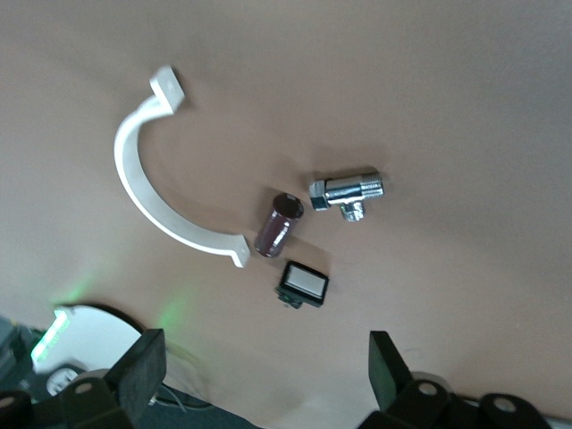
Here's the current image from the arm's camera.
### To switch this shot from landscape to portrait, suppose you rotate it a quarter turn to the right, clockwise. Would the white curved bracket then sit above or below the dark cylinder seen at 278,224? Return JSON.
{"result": "above"}

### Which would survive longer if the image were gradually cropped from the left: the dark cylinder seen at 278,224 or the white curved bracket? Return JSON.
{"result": "the dark cylinder"}

